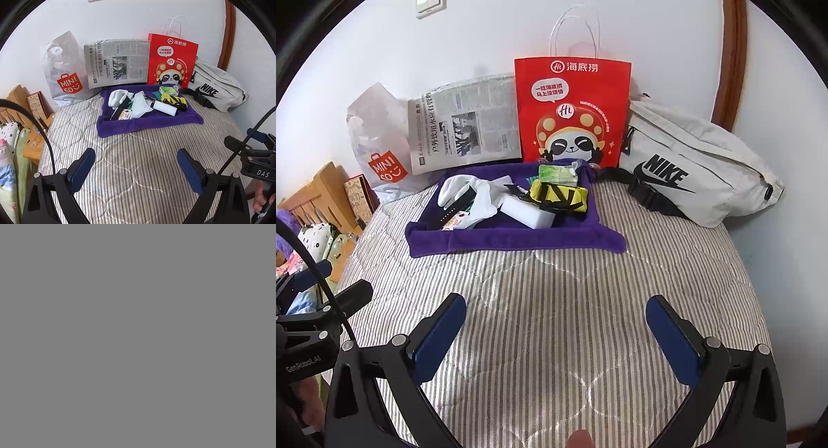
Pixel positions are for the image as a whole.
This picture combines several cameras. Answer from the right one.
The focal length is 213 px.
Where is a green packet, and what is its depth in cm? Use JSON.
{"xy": [557, 174], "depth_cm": 39.7}
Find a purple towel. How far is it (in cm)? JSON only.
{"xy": [518, 241], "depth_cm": 33.4}
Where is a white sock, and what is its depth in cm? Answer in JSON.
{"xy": [454, 187], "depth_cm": 39.9}
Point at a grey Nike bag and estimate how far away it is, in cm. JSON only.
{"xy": [690, 166], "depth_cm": 33.4}
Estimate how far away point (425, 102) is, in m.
0.347
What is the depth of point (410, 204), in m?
0.444
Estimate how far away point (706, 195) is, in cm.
32.4
